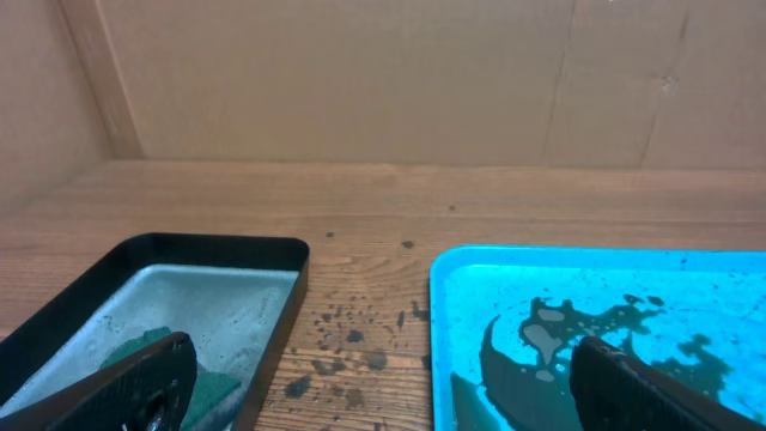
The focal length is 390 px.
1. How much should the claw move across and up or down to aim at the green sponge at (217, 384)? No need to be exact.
103 millimeters to the left; 127 millimeters down
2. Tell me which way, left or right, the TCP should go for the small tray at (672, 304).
right
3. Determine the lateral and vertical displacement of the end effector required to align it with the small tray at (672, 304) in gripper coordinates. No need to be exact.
246 millimeters to the right; 140 millimeters down
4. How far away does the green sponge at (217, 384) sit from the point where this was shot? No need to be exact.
240 millimeters
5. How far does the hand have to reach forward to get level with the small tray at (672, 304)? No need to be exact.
192 millimeters
